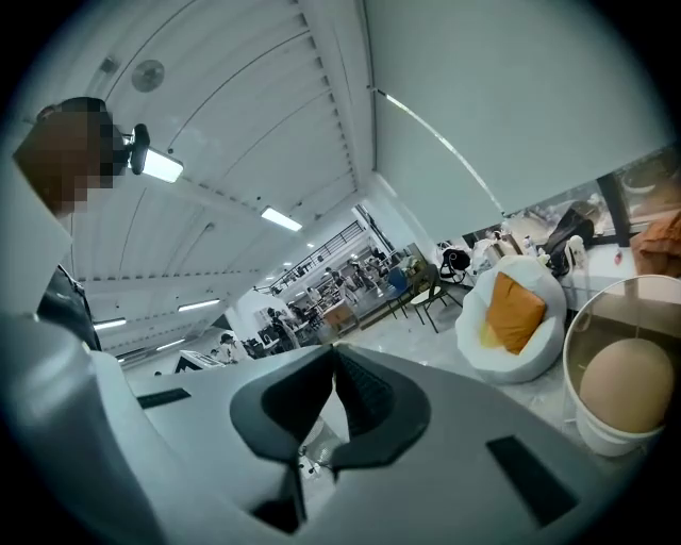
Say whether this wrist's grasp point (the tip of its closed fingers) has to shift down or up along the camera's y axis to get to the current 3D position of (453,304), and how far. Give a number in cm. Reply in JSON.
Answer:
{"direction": "down", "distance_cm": 43.9}

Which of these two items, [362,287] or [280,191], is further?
[362,287]

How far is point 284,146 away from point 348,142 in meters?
1.023

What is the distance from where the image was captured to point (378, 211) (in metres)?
3.833

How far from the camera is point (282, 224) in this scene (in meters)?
2.693

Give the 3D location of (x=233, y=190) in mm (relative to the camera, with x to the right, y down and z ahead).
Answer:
(-1359, -1042, 1809)

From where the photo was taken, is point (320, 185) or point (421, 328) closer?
point (421, 328)

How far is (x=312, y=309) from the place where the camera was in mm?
4457

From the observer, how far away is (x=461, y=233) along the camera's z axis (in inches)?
66.42

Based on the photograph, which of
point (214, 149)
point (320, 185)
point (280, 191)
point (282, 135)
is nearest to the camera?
point (214, 149)

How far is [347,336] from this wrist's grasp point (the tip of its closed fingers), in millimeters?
3792

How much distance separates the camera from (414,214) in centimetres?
263.5

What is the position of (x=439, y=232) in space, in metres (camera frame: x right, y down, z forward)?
(1.583, -0.550, 2.193)

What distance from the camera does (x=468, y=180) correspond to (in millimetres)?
1073

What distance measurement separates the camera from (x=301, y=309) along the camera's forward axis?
14.762 ft

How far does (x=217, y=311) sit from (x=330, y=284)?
11.894ft

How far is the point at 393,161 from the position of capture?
6.703ft

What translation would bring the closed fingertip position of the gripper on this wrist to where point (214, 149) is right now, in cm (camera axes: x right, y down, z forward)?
(-124.5, -127.8, 109.0)

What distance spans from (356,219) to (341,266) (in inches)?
57.40

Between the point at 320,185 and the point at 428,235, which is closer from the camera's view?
the point at 428,235

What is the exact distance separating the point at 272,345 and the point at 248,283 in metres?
2.002

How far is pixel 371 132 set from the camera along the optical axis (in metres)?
1.867

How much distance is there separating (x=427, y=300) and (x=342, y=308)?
7.867ft

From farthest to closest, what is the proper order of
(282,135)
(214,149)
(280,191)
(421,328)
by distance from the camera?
(280,191), (421,328), (282,135), (214,149)

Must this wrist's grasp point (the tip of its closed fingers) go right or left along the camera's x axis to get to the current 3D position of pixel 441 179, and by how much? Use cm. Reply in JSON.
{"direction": "right", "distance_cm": 112.4}

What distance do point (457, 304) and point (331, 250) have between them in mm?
3453

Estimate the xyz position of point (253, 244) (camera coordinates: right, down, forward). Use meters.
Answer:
(-1.830, -0.540, 3.345)
